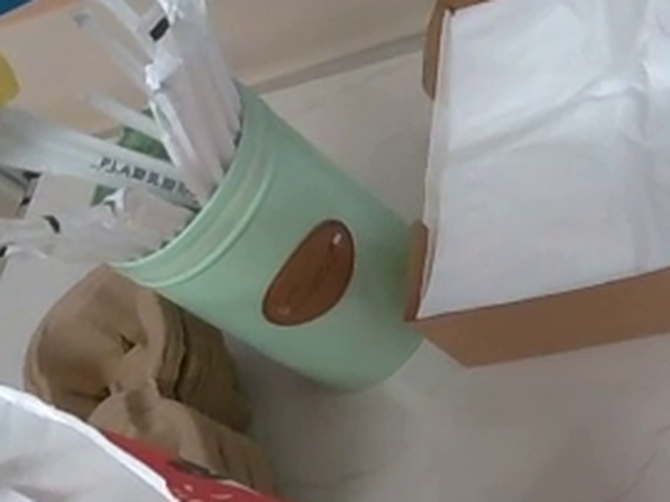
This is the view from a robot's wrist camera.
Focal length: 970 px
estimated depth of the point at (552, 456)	43.6 centimeters.
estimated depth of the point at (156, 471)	20.1 centimeters.
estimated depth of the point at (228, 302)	46.4 centimeters.
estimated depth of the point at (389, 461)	49.5 centimeters.
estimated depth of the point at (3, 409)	26.3 centimeters.
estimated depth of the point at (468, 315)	44.4 centimeters.
